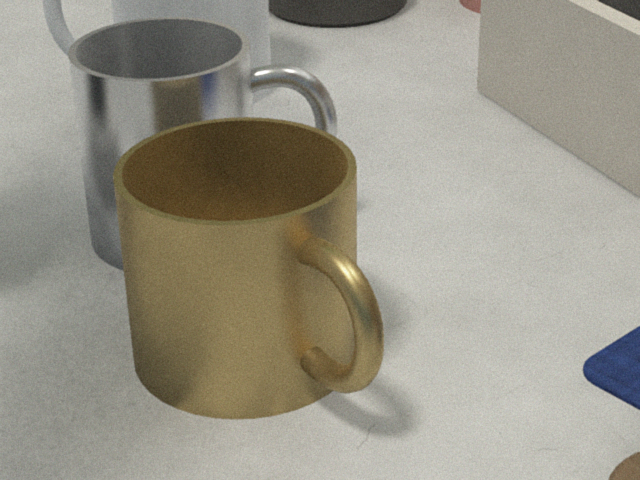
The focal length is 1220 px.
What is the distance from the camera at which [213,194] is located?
482 mm

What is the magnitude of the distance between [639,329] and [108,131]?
0.225 meters

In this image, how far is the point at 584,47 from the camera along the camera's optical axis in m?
0.587

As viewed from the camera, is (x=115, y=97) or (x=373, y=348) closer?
(x=373, y=348)

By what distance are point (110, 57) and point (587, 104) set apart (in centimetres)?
23.0

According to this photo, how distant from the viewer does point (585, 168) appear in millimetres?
604

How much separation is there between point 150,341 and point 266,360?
43 millimetres

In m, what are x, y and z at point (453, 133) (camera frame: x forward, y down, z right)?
(0.643, -0.056, 0.070)

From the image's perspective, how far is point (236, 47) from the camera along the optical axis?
20.74 inches

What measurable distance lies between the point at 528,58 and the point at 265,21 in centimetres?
14.6

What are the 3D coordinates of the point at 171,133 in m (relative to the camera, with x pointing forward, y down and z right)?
(0.461, -0.040, -0.056)

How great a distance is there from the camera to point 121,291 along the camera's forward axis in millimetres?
512

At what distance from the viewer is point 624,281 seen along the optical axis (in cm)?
51.2

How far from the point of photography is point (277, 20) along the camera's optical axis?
2.623ft

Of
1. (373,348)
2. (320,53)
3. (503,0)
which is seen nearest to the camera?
(373,348)

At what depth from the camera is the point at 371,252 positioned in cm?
53.6

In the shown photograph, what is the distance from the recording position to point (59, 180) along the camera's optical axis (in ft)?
1.977

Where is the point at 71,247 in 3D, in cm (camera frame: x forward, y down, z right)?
(54.5, 0.3, -11.1)

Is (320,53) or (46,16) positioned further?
(320,53)

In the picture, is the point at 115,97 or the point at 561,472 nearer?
the point at 561,472

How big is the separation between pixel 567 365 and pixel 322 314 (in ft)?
0.328

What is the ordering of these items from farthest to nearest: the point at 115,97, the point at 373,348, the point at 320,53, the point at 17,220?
1. the point at 320,53
2. the point at 17,220
3. the point at 115,97
4. the point at 373,348

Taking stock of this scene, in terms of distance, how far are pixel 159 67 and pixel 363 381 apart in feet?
0.692
